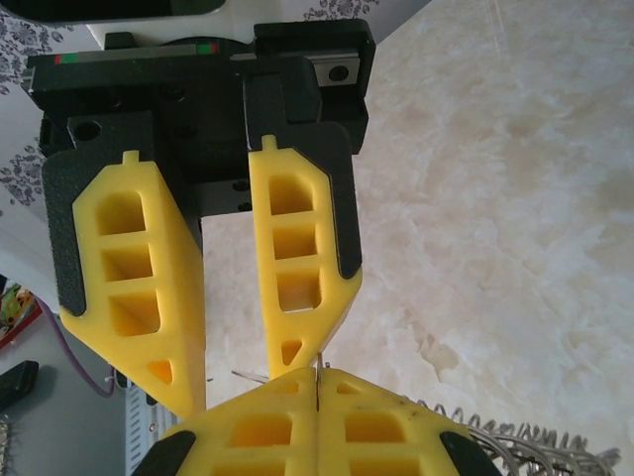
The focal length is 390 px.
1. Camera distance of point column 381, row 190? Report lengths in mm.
503 mm
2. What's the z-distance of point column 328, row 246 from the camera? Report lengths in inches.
3.9 in
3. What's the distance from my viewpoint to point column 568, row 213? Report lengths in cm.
36.5 cm
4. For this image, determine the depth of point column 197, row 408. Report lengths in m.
0.099 m
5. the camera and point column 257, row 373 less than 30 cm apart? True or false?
false
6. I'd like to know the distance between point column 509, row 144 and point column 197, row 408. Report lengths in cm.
44.8 cm
